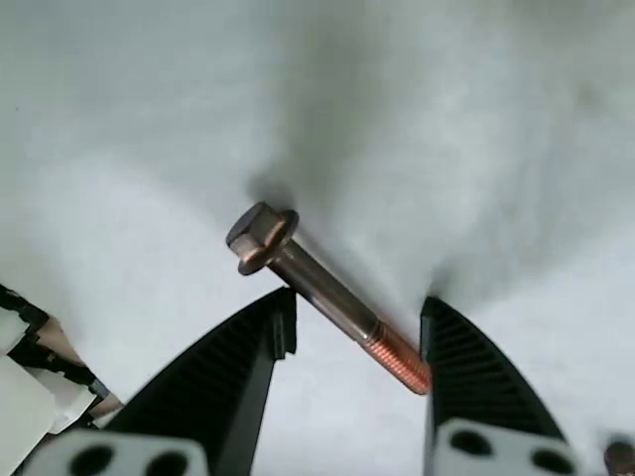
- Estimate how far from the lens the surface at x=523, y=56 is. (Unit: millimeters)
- Approximately 76mm.
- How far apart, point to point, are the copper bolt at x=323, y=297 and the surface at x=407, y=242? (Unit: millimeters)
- Approximately 29mm.
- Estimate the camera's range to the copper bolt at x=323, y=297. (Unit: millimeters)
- Approximately 122mm.
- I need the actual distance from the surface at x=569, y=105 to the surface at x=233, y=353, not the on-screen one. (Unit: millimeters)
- Approximately 85mm.
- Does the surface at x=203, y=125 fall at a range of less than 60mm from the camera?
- No.
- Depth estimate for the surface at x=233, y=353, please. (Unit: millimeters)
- Approximately 105mm.
